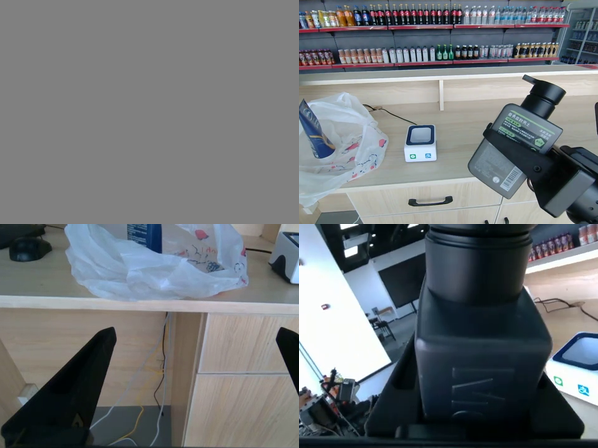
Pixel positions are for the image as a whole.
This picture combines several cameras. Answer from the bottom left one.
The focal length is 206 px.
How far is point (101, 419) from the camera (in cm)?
108.7
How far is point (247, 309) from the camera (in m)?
0.292
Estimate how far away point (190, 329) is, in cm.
42.7
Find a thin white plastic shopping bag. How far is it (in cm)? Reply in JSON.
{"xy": [157, 267], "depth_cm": 20.3}
